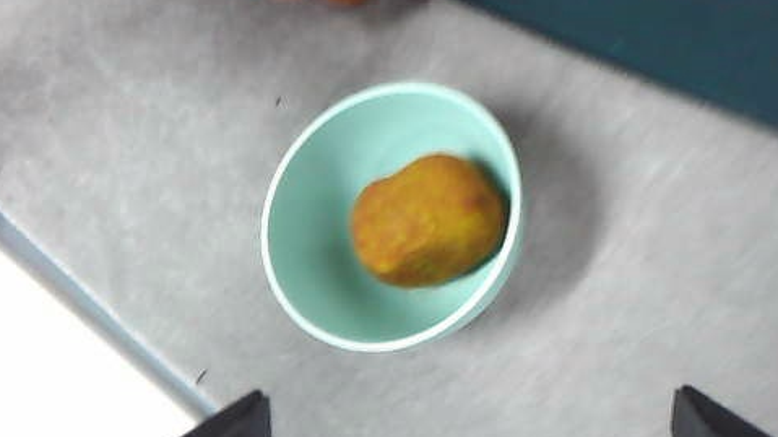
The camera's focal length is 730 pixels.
In which direction and by how much should the end effector translate sideways to align with the teal-green bowl located at [384, 125]? Roughly is fine.
Left by 0.04 meters.
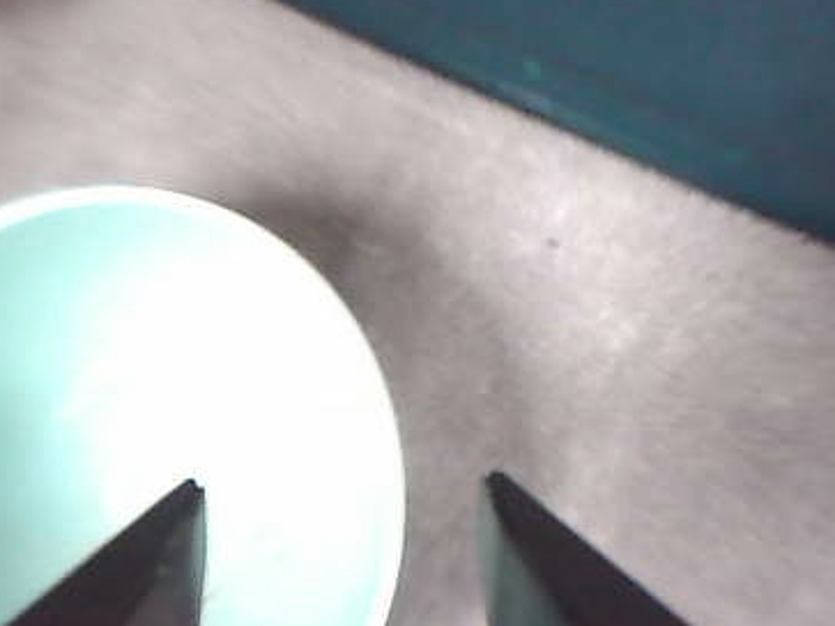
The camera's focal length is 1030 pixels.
In which direction and by how much should the end effector translate sideways to align with the teal-green bowl located at [93, 346]? Roughly is fine.
Left by 0.06 meters.
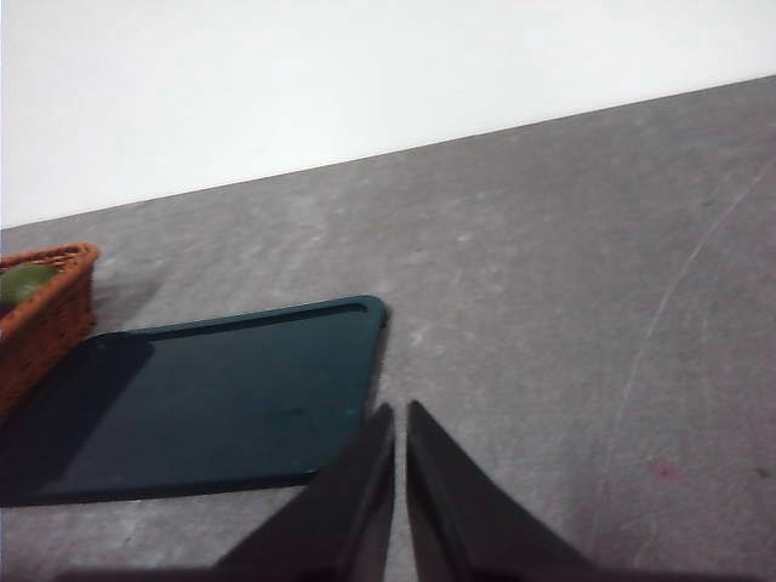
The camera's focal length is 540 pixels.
In which direction and by how much should the end effector translate sideways to align with the dark tray located at [249, 400]? Roughly is fine.
Left by 0.09 meters.
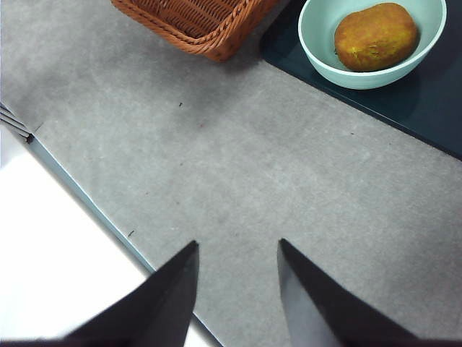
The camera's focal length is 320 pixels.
In which direction and by how much should the end effector translate sideways to align with the dark tray located at [421, 104]? Roughly is fine.
Right by 0.17 meters.
